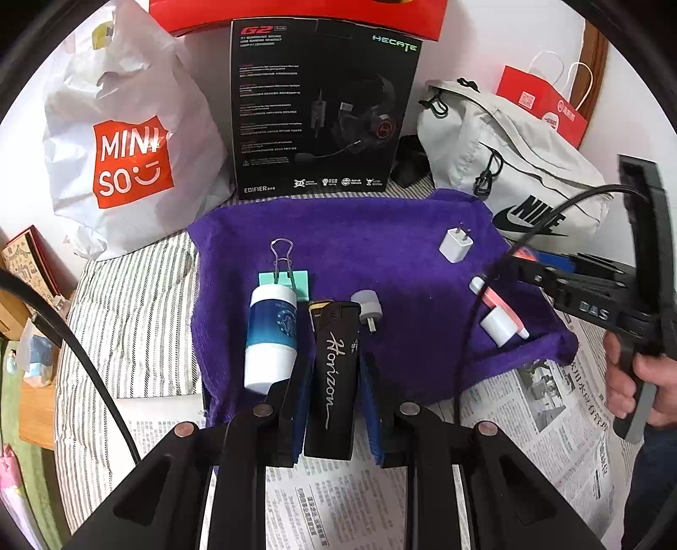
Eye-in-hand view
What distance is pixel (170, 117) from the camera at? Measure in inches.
Close to 5.5 in.
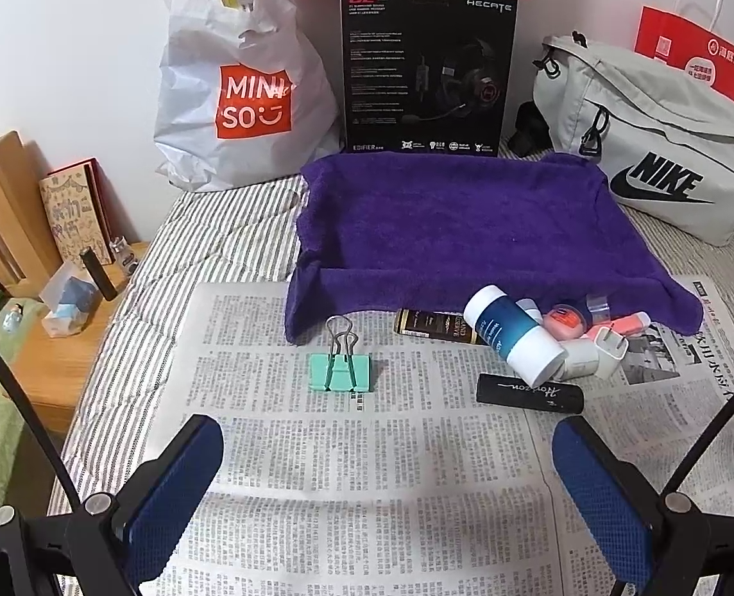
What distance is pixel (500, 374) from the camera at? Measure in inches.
Close to 10.9 in.
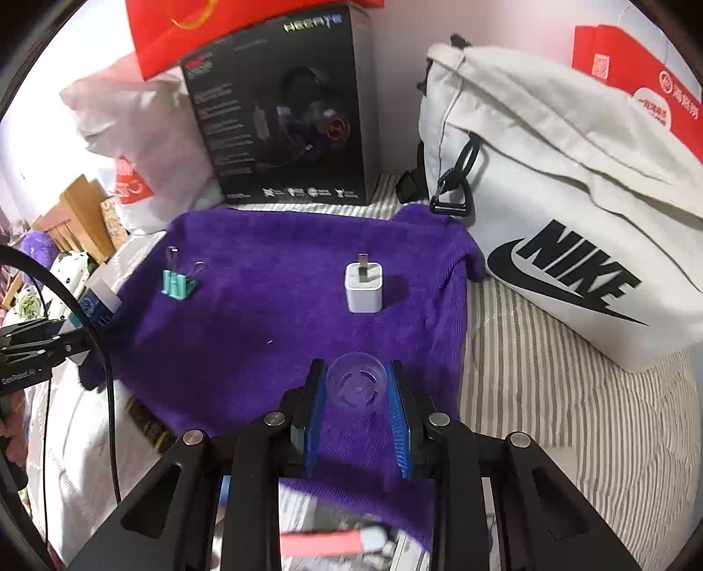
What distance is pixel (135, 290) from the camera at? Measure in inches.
Close to 9.0 in.
